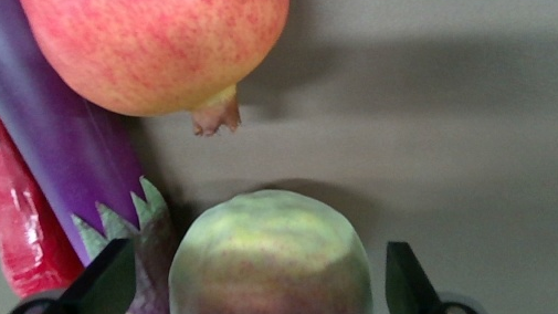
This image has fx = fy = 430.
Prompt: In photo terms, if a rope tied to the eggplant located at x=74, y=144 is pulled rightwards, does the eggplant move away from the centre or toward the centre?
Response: toward the centre

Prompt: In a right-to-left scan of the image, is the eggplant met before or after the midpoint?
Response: after

